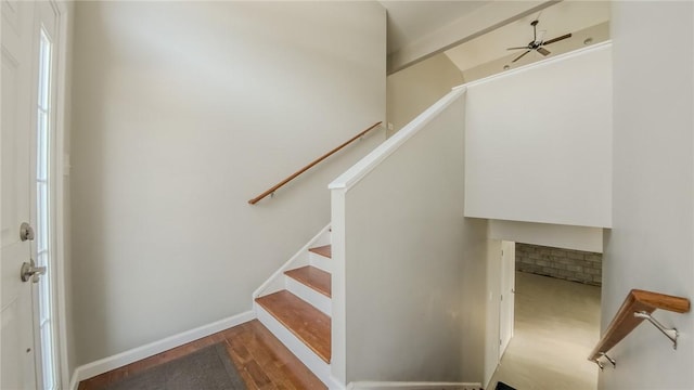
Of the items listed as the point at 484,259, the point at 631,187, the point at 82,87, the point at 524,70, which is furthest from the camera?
the point at 484,259

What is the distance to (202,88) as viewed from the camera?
1.93m

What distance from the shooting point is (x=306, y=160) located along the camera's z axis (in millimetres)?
2521

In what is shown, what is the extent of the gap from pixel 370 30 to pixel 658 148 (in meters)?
2.99

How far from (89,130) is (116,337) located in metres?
1.33

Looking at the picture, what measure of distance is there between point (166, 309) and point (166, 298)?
0.26 feet

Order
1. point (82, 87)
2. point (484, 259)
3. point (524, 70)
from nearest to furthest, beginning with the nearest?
point (82, 87) → point (524, 70) → point (484, 259)

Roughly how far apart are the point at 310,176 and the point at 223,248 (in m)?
1.03

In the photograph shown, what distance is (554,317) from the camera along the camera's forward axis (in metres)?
5.36

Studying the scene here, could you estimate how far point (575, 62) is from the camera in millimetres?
1760

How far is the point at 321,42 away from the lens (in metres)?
2.65

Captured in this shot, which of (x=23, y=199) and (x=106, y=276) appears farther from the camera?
(x=106, y=276)

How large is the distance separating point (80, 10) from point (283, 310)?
2.35m

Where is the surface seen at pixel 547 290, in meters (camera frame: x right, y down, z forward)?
(5.29, 2.54, 6.62)

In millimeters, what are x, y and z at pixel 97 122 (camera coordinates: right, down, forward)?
(-1564, -451, 1566)

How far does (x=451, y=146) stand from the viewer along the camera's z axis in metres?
2.08

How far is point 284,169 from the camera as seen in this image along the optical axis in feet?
7.75

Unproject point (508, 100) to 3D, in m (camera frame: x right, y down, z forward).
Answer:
(1.31, -0.77, 2.04)

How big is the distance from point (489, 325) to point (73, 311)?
413 centimetres

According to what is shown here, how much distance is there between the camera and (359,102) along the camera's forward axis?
3.00 meters

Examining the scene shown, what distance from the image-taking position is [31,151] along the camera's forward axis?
100cm

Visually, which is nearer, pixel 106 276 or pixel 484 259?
pixel 106 276

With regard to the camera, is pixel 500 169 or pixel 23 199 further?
pixel 500 169
